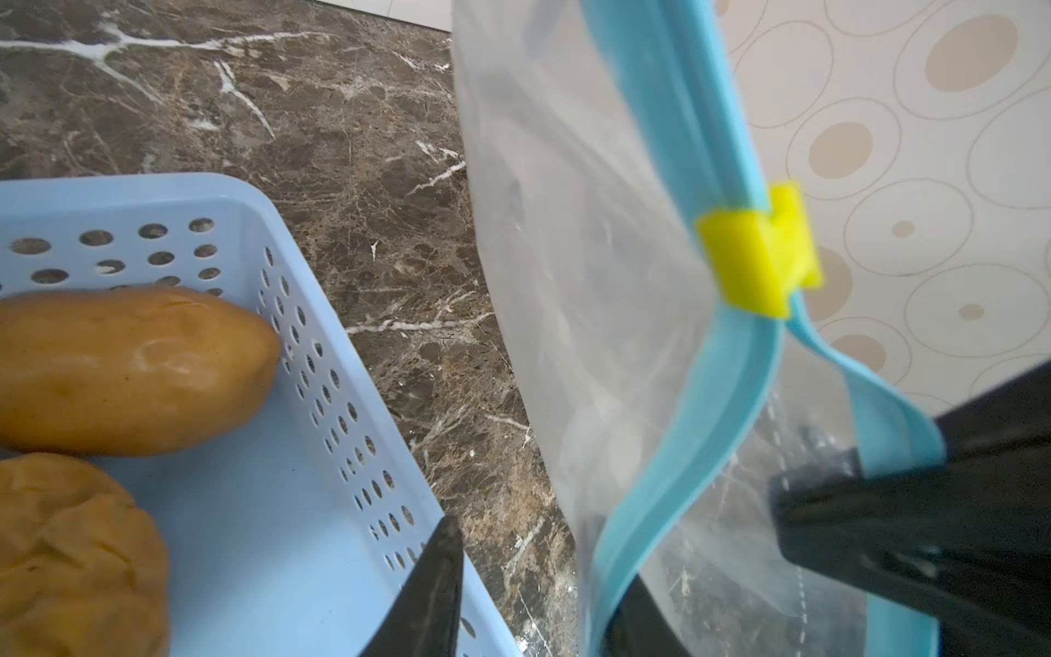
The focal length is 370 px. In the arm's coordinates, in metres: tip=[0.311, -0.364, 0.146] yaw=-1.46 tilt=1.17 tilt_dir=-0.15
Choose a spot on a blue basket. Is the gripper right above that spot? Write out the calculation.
Blue basket: pixel (297, 512)
Where the gripper would land: (394, 570)
Gap right in the image: about -0.047 m
Gap up in the image: about 0.021 m
Image right, in the arm's axes = (cos(yaw), sin(yaw)) = (cos(-1.46), sin(-1.46)) = (0.111, -0.994)
Image up, in the arm's axes = (-sin(yaw), cos(yaw)) = (0.994, 0.111)
Move = gap right * image right + gap up * image up = -0.047 * (0.111, -0.994) + 0.021 * (0.994, 0.111) = (0.016, 0.049) m
New position = tip + move = (0.311, -0.364) + (0.016, 0.049) = (0.327, -0.315) m
Length of the move = sqrt(0.016^2 + 0.049^2) = 0.052 m
Lined up (within 0.02 m)? 0.052 >= 0.02, so no
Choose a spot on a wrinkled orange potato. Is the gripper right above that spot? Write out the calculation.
Wrinkled orange potato: pixel (100, 596)
Where the gripper would land: (394, 570)
Gap right in the image: about -0.093 m
Gap up in the image: about -0.012 m
Image right, in the arm's axes = (cos(yaw), sin(yaw)) = (cos(-1.46), sin(-1.46)) = (0.111, -0.994)
Image up, in the arm's axes = (-sin(yaw), cos(yaw)) = (0.994, 0.111)
Move = gap right * image right + gap up * image up = -0.093 * (0.111, -0.994) + (-0.012) * (0.994, 0.111) = (-0.022, 0.091) m
New position = tip + move = (0.311, -0.364) + (-0.022, 0.091) = (0.289, -0.273) m
Length of the move = sqrt((-0.022)^2 + 0.091^2) = 0.094 m
Lined up (within 0.02 m)? 0.094 >= 0.02, so no
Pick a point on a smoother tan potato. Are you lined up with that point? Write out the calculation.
Smoother tan potato: pixel (137, 370)
Where the gripper would land: (394, 570)
Gap right in the image: about -0.111 m
Gap up in the image: about 0.049 m
Image right, in the arm's axes = (cos(yaw), sin(yaw)) = (cos(-1.46), sin(-1.46)) = (0.111, -0.994)
Image up, in the arm's axes = (-sin(yaw), cos(yaw)) = (0.994, 0.111)
Move = gap right * image right + gap up * image up = -0.111 * (0.111, -0.994) + 0.049 * (0.994, 0.111) = (0.036, 0.116) m
New position = tip + move = (0.311, -0.364) + (0.036, 0.116) = (0.347, -0.248) m
Length of the move = sqrt(0.036^2 + 0.116^2) = 0.121 m
Lined up (within 0.02 m)? 0.121 >= 0.02, so no
